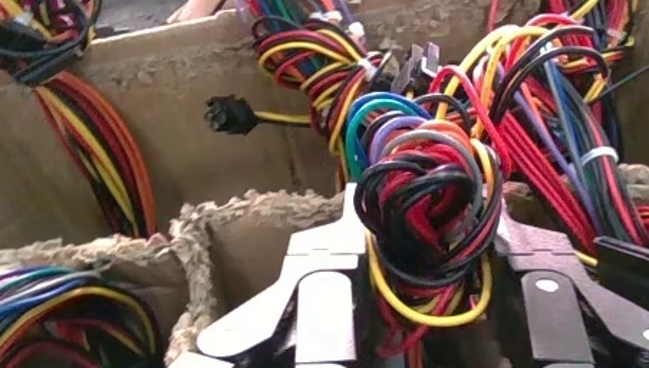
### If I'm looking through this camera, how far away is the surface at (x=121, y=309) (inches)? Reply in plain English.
From where the picture was taken, the surface at (x=121, y=309) is about 8.2 in away.

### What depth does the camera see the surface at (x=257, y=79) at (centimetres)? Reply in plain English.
The camera is separated from the surface at (x=257, y=79) by 26.6 cm.

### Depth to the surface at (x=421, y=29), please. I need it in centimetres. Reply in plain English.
The distance between the lens and the surface at (x=421, y=29) is 26.1 cm.

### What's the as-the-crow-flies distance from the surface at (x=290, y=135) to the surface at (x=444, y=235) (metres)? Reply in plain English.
In the real scene, the surface at (x=290, y=135) and the surface at (x=444, y=235) are separated by 0.166 m, point to point.

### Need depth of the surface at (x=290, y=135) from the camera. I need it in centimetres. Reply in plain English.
Along the camera's viewing axis, the surface at (x=290, y=135) is 27.8 cm out.

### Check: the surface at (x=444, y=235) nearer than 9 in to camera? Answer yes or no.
yes

